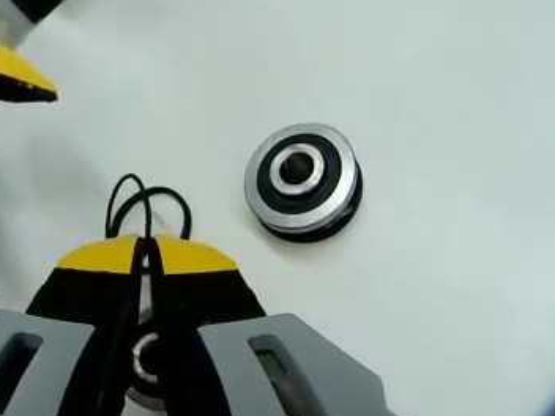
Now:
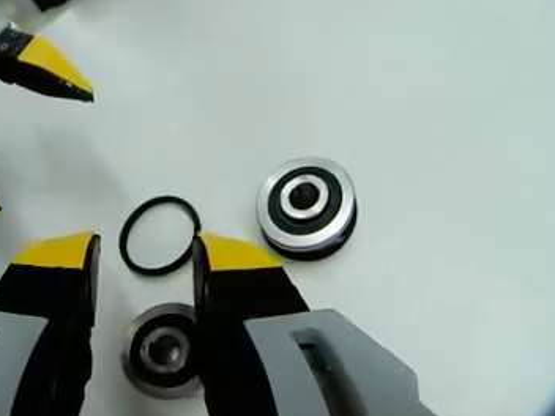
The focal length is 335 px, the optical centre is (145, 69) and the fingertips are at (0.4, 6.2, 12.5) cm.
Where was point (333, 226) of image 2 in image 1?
[335, 198]
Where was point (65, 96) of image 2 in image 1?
[29, 99]
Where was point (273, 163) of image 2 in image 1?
[260, 136]
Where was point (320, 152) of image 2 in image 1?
[311, 117]
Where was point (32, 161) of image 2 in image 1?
[18, 171]
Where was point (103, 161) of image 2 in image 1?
[88, 160]
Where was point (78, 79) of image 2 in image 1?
[39, 79]
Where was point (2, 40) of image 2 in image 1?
out of view
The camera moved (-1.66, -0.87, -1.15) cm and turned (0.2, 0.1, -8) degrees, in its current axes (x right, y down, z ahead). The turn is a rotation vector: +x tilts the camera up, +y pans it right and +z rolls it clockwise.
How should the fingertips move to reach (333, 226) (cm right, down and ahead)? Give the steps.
Match in image 1: (335, 198)
Lens distortion: too large to triangulate
Depth ≈ 10.2 cm
Right of the camera ≈ 7.1 cm
Down from the camera ≈ 5.9 cm
Offset = (right, down, depth) − fingertips = (7.1, 5.9, 10.2) − (0.4, 6.2, 12.5) = (6.7, -0.3, -2.3) cm
Between the fingers? no
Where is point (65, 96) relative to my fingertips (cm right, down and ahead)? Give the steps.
Match in image 1: (29, 99)
Lens distortion: too large to triangulate
Depth ≈ 18.1 cm
Right of the camera = (x − centre x) × depth ÷ focal length = (65 − 145) × 18.1 ÷ 335 = -4.3 cm
Down from the camera = (y − centre y) × depth ÷ focal length = (96 − 69) × 18.1 ÷ 335 = 1.5 cm
Offset = (right, down, depth) − fingertips = (-4.3, 1.5, 18.1) − (0.4, 6.2, 12.5) = (-4.7, -4.7, 5.6) cm
Between the fingers? no
